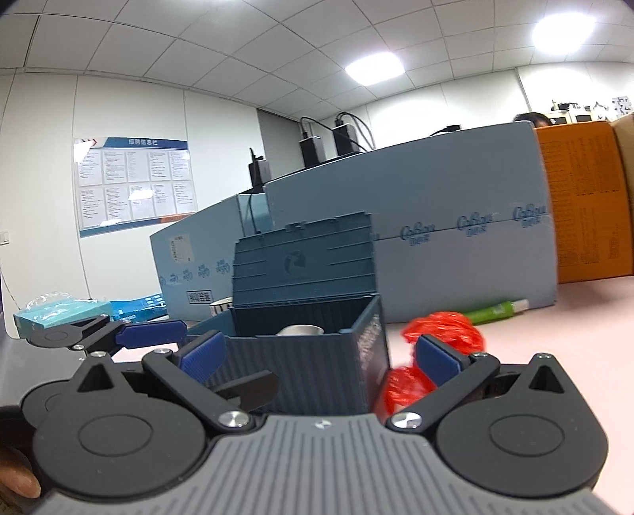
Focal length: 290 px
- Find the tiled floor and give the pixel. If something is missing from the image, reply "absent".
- absent
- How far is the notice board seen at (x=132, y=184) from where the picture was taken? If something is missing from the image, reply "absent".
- 196.5 cm
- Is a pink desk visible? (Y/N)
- Y
